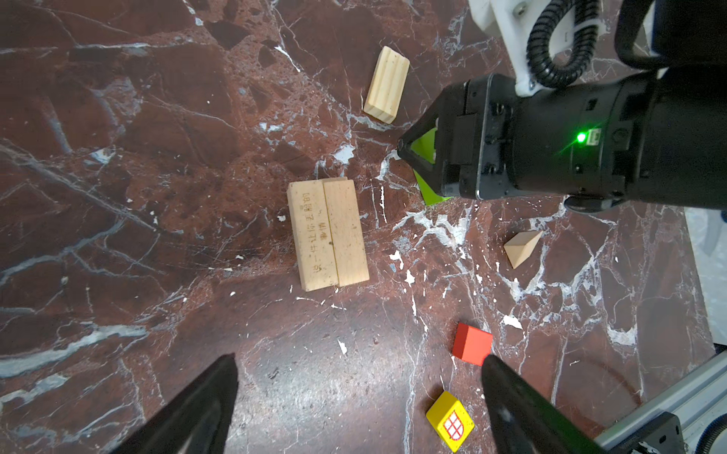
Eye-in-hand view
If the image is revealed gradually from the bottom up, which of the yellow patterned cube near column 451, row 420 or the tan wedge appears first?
the yellow patterned cube

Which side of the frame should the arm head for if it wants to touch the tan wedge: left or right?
right

